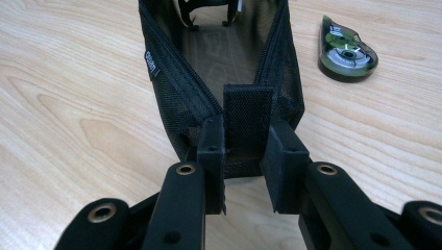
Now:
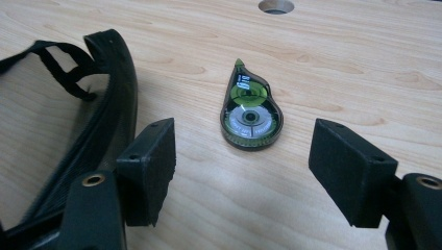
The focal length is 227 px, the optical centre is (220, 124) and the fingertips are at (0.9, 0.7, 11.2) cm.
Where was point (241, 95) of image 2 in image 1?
[335, 39]
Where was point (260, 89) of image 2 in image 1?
[351, 36]
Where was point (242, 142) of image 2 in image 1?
[344, 71]
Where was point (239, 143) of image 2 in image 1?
[341, 72]
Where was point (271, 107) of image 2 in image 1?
[365, 49]
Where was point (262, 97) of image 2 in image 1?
[355, 41]
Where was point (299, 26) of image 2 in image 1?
out of view
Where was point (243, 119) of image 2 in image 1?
[343, 55]
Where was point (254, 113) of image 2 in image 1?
[351, 52]
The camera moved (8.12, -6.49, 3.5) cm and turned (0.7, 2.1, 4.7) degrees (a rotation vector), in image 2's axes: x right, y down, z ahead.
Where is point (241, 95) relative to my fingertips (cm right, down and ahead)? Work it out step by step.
Same point in image 1: (335, 39)
Lens distortion: small
With the camera's turn undone = (335, 39) rotated by (-0.7, -2.1, -4.7) degrees = (317, 35)
Shift in x = 317 - 241 = 76 px
Pixels from centre = 317 - 220 = 97 px
Depth = (focal length * move right - pixels from centre * move ahead) / shift = (227 * 8.12 - 97 * 3.5) / 76 = (1843.24 - 339.5) / 76 = 1503.74 / 76 = 19.8 cm
Right of the camera = (x - centre x) * depth / focal length = (241 - 220) * 19.8 / 227 = 1.8 cm
Down from the camera = (y - centre y) * depth / focal length = (95 - 124) * 19.8 / 227 = -2.5 cm
From the fingertips = (right, down, depth) - fingertips = (1.8, -2.5, 19.8) - (0.9, 0.7, 11.2) = (0.9, -3.2, 8.6) cm
Between the fingers? no
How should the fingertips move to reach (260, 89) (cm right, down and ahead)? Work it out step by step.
Same point in image 1: (351, 36)
Lens distortion: small
With the camera's turn undone = (351, 36) rotated by (-0.7, -2.1, -4.7) degrees = (332, 31)
Shift in x = 332 - 260 = 72 px
Pixels from centre = 332 - 220 = 112 px
Depth = (focal length * move right - pixels from centre * move ahead) / shift = (227 * 8.12 - 112 * 3.5) / 72 = (1843.24 - 392) / 72 = 1451.24 / 72 = 20.2 cm
Right of the camera = (x - centre x) * depth / focal length = (260 - 220) * 20.2 / 227 = 3.6 cm
Down from the camera = (y - centre y) * depth / focal length = (89 - 124) * 20.2 / 227 = -3.1 cm
From the fingertips = (right, down, depth) - fingertips = (3.6, -3.1, 20.2) - (0.9, 0.7, 11.2) = (2.7, -3.8, 9.0) cm
Between the fingers? no
